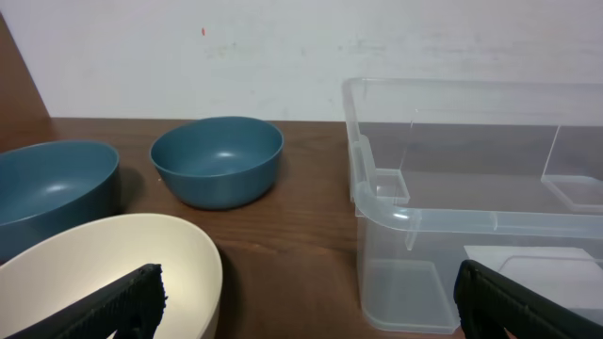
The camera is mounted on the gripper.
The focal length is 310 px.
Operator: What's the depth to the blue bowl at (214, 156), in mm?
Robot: 467
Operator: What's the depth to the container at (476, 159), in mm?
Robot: 425
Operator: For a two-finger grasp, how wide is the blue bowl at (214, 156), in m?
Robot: 0.147
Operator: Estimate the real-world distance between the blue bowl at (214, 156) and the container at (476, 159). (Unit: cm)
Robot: 38.0
